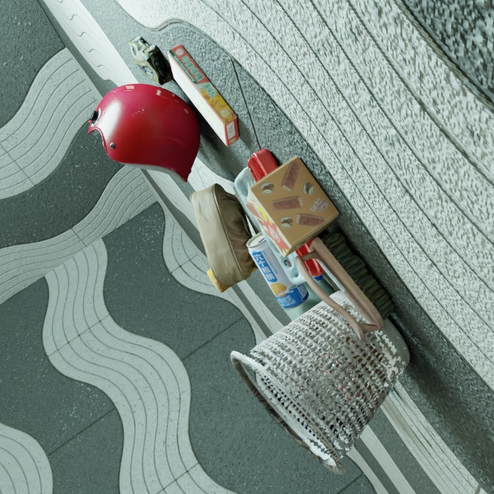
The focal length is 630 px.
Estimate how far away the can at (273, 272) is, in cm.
107.3
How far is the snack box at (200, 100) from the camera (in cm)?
99.0
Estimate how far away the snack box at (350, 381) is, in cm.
129.1
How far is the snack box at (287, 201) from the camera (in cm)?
83.1
